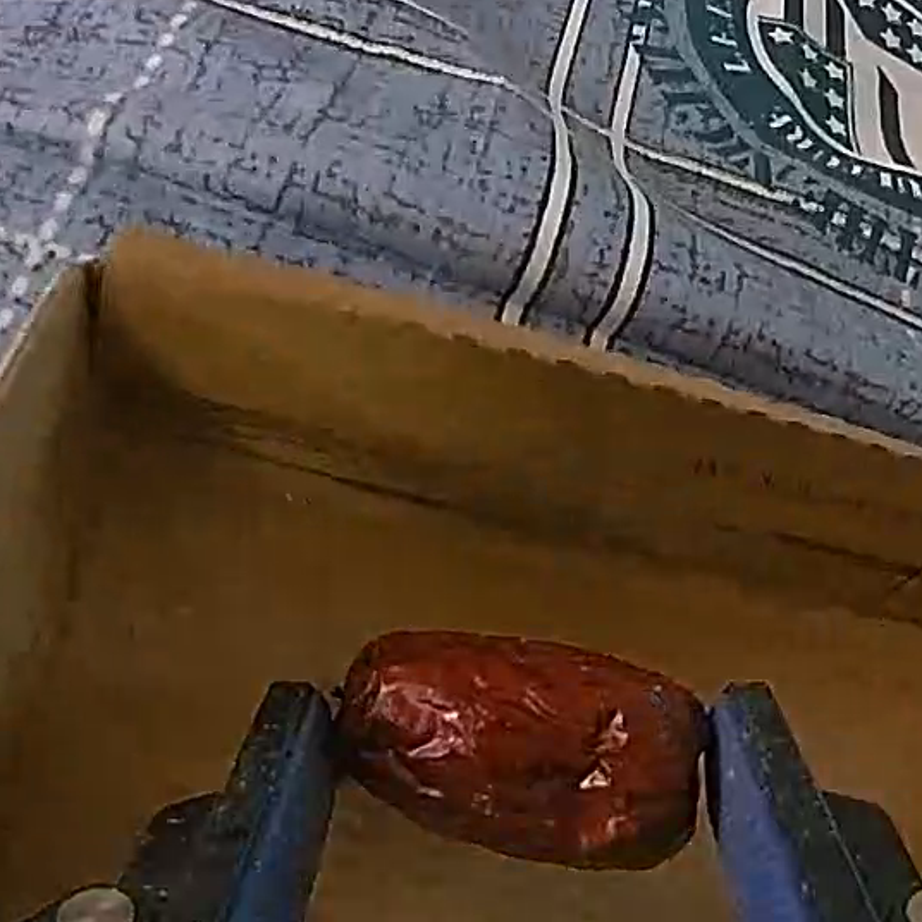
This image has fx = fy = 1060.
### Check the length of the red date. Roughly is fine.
approx. 4 cm

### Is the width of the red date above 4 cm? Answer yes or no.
no

